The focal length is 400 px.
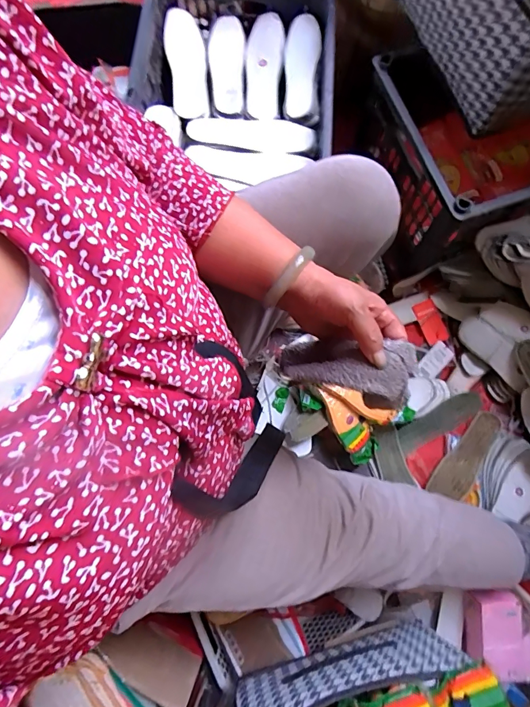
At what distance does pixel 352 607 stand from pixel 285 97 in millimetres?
901

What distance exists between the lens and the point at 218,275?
411mm

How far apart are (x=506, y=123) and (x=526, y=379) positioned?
0.458 metres

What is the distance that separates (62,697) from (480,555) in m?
0.524

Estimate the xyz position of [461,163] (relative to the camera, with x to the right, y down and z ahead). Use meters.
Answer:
(0.434, -0.419, 0.862)

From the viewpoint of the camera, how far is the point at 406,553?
0.510m

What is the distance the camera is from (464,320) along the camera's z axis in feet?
2.657

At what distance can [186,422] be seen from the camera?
26.5 centimetres

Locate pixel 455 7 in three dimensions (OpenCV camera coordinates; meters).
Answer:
(0.280, -0.509, 0.570)

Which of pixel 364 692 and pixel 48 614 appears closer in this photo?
pixel 48 614

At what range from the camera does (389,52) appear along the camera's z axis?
71.6 centimetres

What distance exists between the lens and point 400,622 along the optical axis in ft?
2.035

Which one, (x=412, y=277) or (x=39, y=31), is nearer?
(x=39, y=31)

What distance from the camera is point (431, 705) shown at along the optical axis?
0.423 metres

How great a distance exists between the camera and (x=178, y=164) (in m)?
0.364

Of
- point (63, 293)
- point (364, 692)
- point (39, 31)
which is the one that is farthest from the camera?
point (364, 692)

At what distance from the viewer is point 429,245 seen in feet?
2.590

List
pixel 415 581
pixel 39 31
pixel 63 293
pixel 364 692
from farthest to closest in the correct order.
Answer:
pixel 415 581 > pixel 364 692 > pixel 39 31 > pixel 63 293

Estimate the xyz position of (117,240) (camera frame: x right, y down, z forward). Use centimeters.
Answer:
(-8.7, -6.7, 23.6)

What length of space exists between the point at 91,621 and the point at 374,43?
98.8 centimetres

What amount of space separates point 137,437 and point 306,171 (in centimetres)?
34.4

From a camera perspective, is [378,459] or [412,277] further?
[412,277]

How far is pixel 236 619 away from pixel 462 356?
2.109ft
